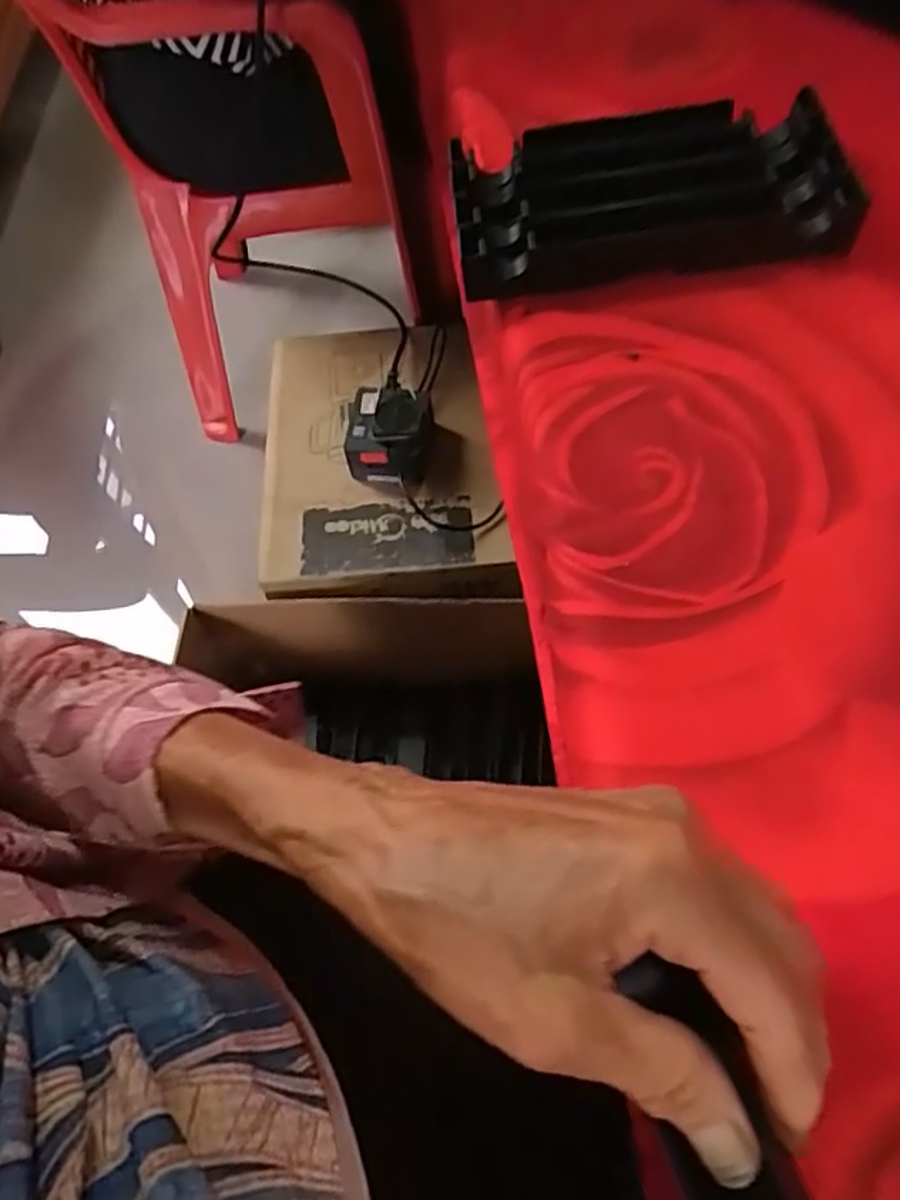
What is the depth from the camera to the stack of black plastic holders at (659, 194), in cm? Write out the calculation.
Opposite edges: (456, 222), (853, 166)
True span parallel to the image plane: about 21.9 cm
Apparent span = sqrt((853 - 456)^2 + (222 - 166)^2) = 401 px
Focal length: about 800 px
Distance = focal length * true span / apparent span = 800 * 21.9 / 401 = 43.7 cm
